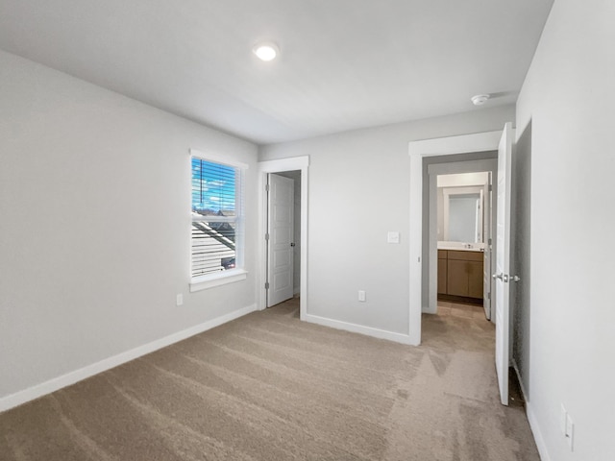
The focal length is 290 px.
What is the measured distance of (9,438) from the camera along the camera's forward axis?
1.73 meters

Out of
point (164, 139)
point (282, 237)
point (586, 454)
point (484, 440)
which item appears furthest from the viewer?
point (282, 237)

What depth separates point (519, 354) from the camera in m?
2.45

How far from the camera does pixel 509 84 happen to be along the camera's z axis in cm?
233

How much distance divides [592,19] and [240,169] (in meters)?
3.57

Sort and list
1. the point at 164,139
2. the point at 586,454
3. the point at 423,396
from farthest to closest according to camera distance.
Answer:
1. the point at 164,139
2. the point at 423,396
3. the point at 586,454

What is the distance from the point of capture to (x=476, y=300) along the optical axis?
4.80 m

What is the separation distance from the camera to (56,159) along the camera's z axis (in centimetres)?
220

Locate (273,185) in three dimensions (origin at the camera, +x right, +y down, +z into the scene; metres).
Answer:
(-0.53, -0.69, 4.45)

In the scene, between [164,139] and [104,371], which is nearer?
[104,371]

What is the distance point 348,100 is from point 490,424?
2722mm

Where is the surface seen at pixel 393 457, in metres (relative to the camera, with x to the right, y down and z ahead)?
(0.48, 1.27, 1.61)

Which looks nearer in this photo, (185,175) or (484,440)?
(484,440)

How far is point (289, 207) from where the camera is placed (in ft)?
16.2

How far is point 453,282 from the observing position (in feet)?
16.1

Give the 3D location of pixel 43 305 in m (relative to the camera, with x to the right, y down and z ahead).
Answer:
(-1.97, 0.56, 2.15)

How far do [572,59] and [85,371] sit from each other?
3.72 m

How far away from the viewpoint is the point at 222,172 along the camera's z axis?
377 centimetres

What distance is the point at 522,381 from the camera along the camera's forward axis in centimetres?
227

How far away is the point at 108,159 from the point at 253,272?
7.67 ft

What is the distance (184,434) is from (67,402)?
3.32 ft

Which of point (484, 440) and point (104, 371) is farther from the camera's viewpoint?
point (104, 371)

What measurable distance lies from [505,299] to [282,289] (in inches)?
132
